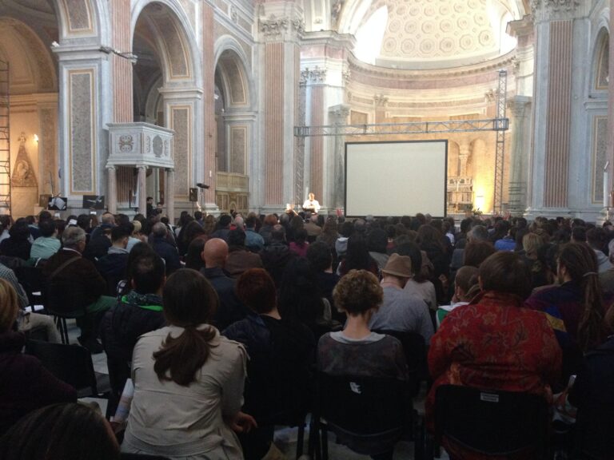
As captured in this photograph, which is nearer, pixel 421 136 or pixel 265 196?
pixel 265 196

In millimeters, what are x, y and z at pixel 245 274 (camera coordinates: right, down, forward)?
(-339, 246, 3090)

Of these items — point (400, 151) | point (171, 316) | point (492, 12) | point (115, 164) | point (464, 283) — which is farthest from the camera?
point (492, 12)

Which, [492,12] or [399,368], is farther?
[492,12]

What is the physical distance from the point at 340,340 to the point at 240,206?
58.1 ft

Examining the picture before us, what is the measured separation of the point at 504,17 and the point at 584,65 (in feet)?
46.8

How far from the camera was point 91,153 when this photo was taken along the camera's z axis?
12227 mm

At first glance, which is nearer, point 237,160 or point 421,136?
point 237,160

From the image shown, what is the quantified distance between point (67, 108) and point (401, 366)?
11.6 meters

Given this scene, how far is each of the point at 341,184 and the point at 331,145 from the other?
1895mm

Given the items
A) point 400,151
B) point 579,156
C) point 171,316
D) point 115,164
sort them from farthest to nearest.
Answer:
point 400,151, point 579,156, point 115,164, point 171,316

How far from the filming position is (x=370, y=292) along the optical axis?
9.80 ft

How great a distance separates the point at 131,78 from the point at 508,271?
1215cm

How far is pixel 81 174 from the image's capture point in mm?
12289

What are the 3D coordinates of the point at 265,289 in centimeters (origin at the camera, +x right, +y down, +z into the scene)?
(-22, 32, 299)

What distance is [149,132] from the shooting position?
12.4 m

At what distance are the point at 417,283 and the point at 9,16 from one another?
52.5 ft

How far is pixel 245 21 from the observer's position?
19.9m

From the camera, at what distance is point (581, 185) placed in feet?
51.8

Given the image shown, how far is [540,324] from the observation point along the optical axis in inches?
96.0

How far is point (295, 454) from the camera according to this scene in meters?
3.49

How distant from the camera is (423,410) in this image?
13.6 feet

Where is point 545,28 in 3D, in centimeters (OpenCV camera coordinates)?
(693, -586, 1617)
